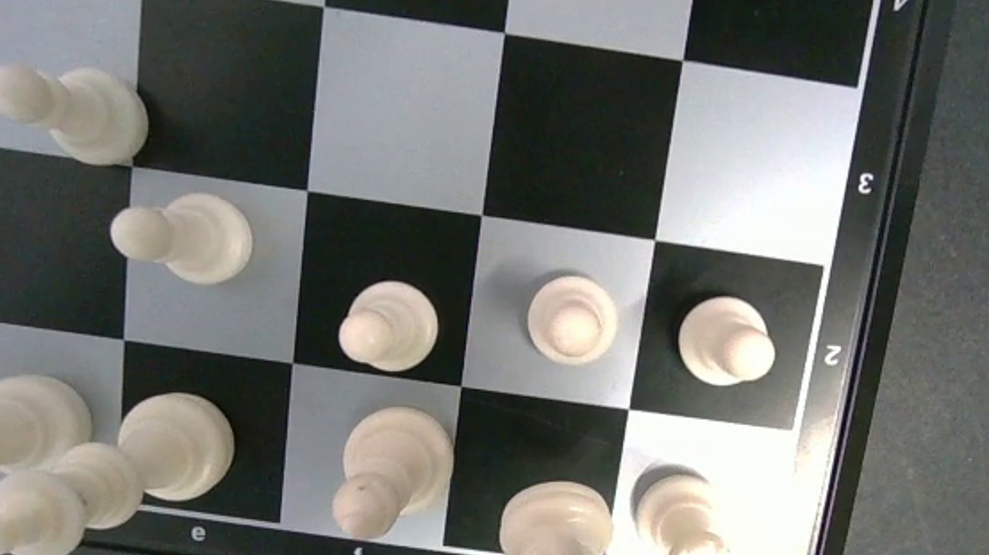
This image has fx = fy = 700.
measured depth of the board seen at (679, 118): 5 inches
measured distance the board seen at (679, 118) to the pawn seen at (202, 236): 3 inches
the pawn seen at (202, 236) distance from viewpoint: 5 inches
